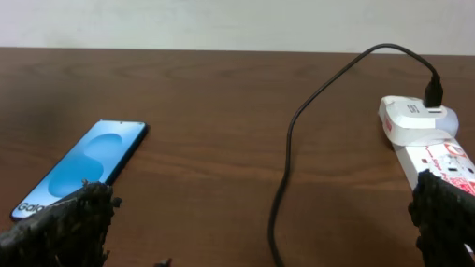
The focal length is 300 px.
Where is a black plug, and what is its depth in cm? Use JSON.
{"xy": [434, 91], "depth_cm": 32.5}
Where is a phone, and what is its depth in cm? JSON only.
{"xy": [94, 160], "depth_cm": 34.5}
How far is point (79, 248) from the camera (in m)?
0.079
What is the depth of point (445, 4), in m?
0.542
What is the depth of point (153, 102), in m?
0.465
